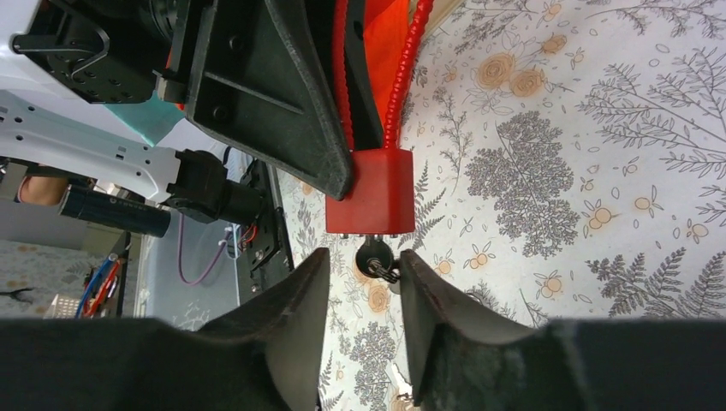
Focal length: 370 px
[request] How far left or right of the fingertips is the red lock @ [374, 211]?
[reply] Right by 0.4 cm
